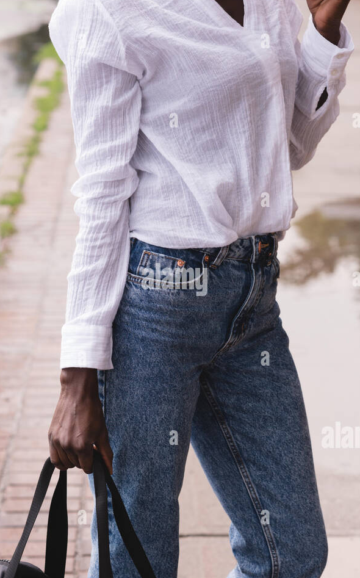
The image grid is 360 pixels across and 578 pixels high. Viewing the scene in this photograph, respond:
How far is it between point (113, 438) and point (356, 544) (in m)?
1.67

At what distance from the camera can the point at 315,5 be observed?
2124 mm

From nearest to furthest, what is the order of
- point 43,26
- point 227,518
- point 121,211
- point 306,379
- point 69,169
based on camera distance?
point 121,211
point 227,518
point 306,379
point 69,169
point 43,26

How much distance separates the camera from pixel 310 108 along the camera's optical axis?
6.99ft

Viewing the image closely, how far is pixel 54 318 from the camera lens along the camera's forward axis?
16.6ft

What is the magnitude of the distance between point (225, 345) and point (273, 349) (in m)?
0.17

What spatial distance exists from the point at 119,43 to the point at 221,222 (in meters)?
0.37

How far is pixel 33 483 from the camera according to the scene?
12.2 ft

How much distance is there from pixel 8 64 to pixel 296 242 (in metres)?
6.31

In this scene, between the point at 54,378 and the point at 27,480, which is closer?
the point at 27,480

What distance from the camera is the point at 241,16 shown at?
6.58 feet

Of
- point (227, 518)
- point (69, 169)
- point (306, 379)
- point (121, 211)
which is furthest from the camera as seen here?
point (69, 169)

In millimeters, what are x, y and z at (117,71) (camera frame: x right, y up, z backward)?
(-111, 385, -1821)

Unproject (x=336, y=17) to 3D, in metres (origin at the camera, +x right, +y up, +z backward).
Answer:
(0.31, 0.54, -2.05)

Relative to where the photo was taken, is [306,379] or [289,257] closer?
[306,379]

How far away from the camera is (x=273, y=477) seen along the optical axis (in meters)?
2.08

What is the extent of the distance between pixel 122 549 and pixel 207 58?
94 centimetres

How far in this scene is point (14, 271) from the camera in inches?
222

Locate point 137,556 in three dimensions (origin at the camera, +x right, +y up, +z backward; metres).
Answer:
(-0.08, -0.50, -1.89)

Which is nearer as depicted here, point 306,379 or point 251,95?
point 251,95

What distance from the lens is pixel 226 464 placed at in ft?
7.01

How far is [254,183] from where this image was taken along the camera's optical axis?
6.36 feet

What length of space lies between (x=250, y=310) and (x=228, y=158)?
296 millimetres
